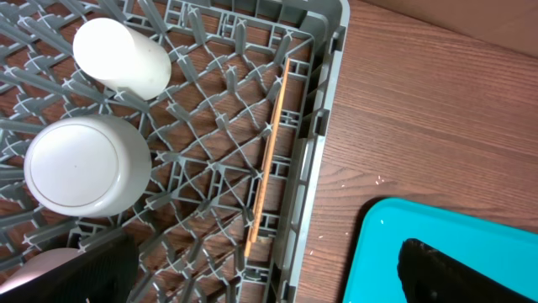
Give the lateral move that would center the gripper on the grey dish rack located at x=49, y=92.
10.3 inches left
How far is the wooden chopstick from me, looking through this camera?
Around 13.1 inches
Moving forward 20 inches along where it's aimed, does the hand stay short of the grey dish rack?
Nope
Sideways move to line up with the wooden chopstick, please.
0.4 inches right
